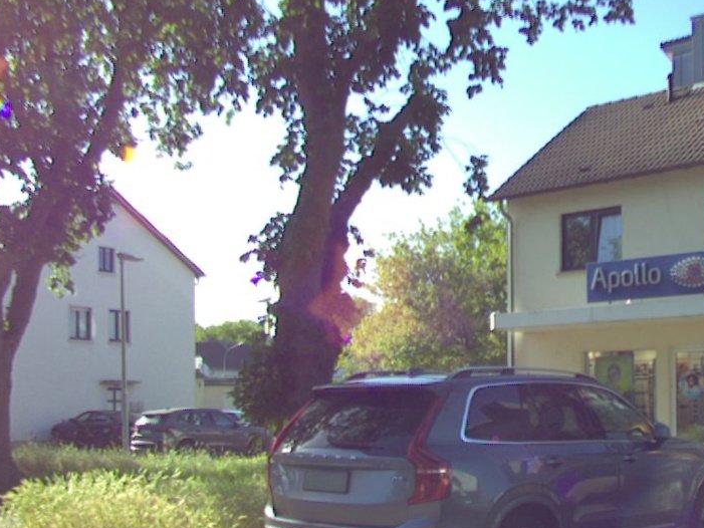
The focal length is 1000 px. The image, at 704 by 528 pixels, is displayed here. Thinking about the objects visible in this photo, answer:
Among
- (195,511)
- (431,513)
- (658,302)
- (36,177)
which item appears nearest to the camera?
(431,513)

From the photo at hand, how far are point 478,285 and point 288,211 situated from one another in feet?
148

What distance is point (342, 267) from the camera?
35.3 ft

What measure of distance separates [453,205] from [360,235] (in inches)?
1755

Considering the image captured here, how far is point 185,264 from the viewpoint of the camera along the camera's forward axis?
46499 millimetres

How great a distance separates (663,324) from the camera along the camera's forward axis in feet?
67.4

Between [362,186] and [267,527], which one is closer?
[267,527]

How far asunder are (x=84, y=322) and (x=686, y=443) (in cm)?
3794

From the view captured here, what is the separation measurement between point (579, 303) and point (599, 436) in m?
13.0

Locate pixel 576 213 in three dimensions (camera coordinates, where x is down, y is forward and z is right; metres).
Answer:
(-1.20, 24.21, 5.48)

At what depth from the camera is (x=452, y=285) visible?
50.4 metres

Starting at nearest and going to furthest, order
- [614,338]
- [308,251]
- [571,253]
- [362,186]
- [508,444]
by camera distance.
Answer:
[508,444]
[308,251]
[362,186]
[614,338]
[571,253]

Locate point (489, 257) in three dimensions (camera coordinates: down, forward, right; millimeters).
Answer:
(-315, 51228, 7080)

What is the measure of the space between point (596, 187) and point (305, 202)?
1336 cm

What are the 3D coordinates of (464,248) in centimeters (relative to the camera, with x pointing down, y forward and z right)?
(-76, 5071, 577)

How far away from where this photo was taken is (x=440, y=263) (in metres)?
49.9

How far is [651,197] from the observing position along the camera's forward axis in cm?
2112

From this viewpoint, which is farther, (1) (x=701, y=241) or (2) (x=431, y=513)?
(1) (x=701, y=241)

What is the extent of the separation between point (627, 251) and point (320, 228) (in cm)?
1310

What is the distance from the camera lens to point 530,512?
6.88 metres

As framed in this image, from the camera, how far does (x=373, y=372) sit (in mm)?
7290

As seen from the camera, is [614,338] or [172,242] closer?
[614,338]

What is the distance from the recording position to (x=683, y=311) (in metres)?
19.0
